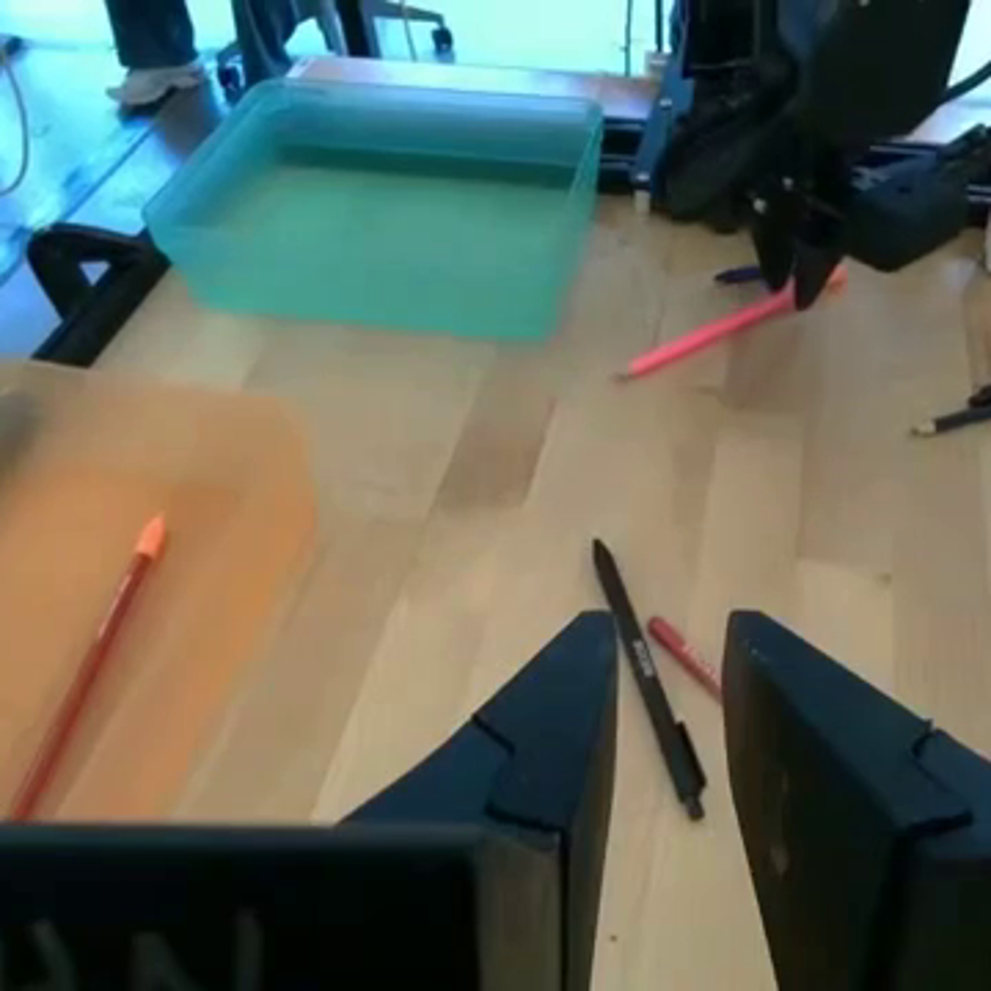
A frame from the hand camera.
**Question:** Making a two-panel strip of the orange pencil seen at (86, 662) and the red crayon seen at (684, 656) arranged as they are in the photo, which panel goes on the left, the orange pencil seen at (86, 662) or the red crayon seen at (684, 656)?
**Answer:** the orange pencil

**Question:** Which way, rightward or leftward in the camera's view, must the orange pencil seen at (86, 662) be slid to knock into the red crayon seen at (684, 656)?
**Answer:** rightward

